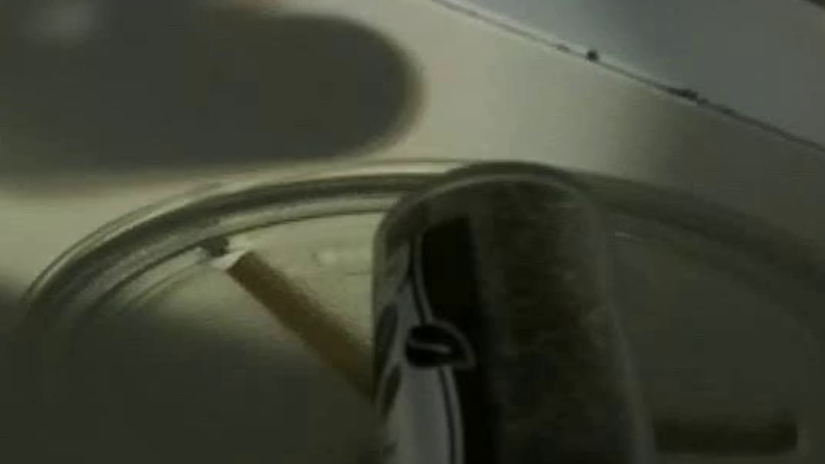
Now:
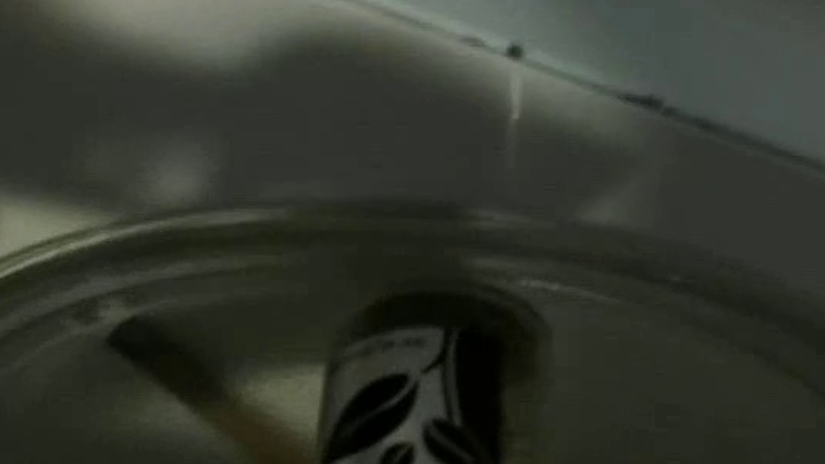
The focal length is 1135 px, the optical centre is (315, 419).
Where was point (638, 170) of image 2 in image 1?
[675, 145]
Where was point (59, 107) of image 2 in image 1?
[234, 88]
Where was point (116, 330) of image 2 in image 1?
[235, 262]
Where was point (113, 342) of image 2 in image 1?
[232, 272]
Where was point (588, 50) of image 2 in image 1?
[644, 54]
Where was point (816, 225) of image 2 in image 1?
[806, 188]
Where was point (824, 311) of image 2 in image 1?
[809, 254]
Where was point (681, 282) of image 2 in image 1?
[700, 230]
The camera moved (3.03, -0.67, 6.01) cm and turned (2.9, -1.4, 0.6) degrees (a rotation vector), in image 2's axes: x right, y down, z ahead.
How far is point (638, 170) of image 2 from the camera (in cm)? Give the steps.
Same point in image 1: (675, 145)
Lens distortion: small
Corrected for the turn = (675, 145) rotated by (-2.9, 1.4, -0.6) degrees = (699, 199)
Parallax in x = 699 - 638 = 61 px
Pixels from centre = 699 - 315 = 384 px
Depth = (focal length · move right - pixels from centre · move ahead) / parallax = (1135 · 3.03 - 384 · 6.01) / 61 = (3439.05 - 2307.84) / 61 = 1131.21 / 61 = 18.5 cm
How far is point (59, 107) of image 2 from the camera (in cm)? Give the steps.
Same point in image 1: (234, 88)
Lens distortion: small
Corrected for the turn = (234, 88) rotated by (-2.9, 1.4, -0.6) degrees = (260, 151)
Parallax in x = 260 - 59 = 201 px
Pixels from centre = 260 - 315 = -55 px
Depth = (focal length · move right - pixels from centre · move ahead) / parallax = (1135 · 3.03 - (-55) · 6.01) / 201 = (3439.05 - (-330.55)) / 201 = 3769.6 / 201 = 18.8 cm
